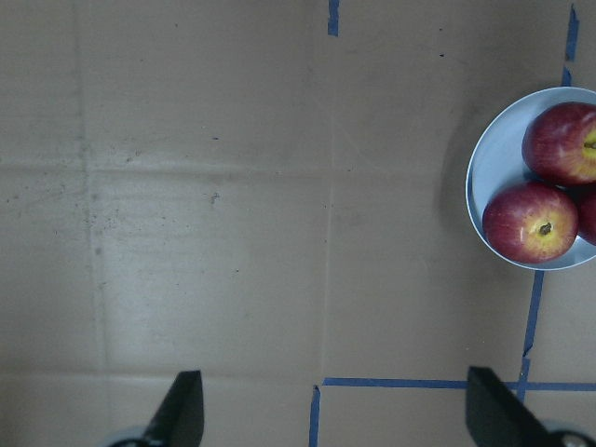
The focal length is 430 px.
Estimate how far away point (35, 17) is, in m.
0.416
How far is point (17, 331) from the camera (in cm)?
48.0
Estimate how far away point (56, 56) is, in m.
0.424
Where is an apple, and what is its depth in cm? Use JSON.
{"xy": [531, 219], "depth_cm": 38.8}
